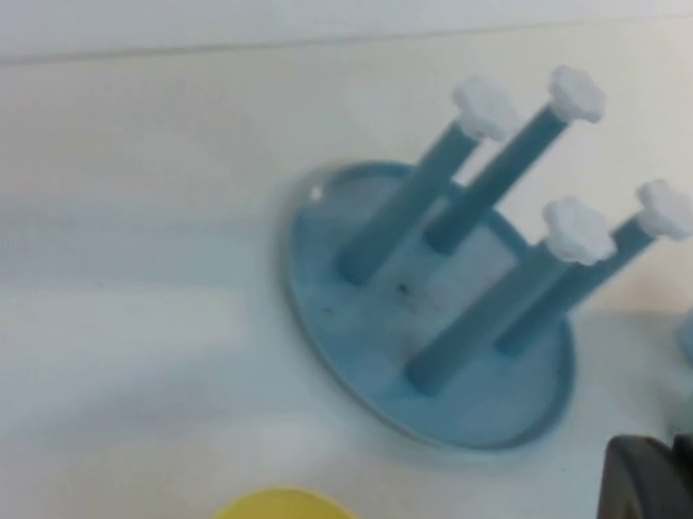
Input: In the actual world, the point at [568, 371] is how far from the point at [60, 377] in centimetres? Answer in JSON.
Output: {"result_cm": 30.7}
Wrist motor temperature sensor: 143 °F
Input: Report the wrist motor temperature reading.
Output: The wrist motor temperature reads 143 °F.
Input: how far away is the stand seen at [371, 350] from the point at [420, 310]
Give it in centimetres. Answer in JSON.
Output: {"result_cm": 5.1}
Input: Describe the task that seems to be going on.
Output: The robot may be placing cups on a rack or taking them off it, though the photo doesn't make this certain.
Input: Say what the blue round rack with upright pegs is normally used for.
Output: It is normally used for holding cups or similar items upside down, often to dry.
Input: Which has more distance from the camera: the stand seen at [371, 350] or the point at [633, 40]? Answer in JSON.
Output: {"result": "point at [633, 40]"}
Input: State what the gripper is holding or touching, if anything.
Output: Nothing that can be seen.
